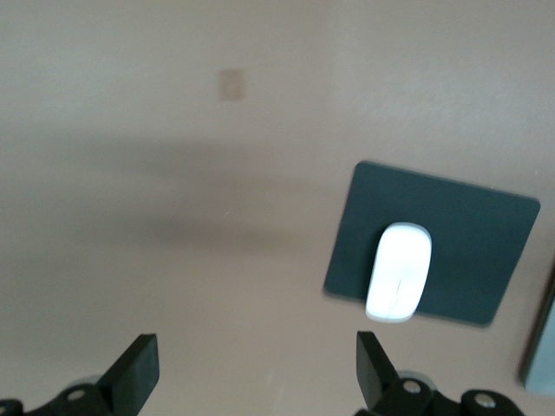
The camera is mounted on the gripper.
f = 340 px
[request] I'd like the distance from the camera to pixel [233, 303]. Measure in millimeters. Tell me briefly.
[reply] Seen from the camera, pixel [233, 303] lies at a depth of 398 mm.
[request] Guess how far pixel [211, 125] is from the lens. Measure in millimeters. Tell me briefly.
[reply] The z-distance from the camera to pixel [211, 125] is 348 mm.
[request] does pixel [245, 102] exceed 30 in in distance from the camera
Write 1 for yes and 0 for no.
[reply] 0
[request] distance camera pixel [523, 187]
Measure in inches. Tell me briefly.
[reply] Looking through the camera, pixel [523, 187] is about 14.0 in away.
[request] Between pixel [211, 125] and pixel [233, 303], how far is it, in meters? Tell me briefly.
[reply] The direct distance between pixel [233, 303] and pixel [211, 125] works out to 0.206 m.
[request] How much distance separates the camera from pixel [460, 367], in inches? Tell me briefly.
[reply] From the lens, pixel [460, 367] is about 16.2 in away.
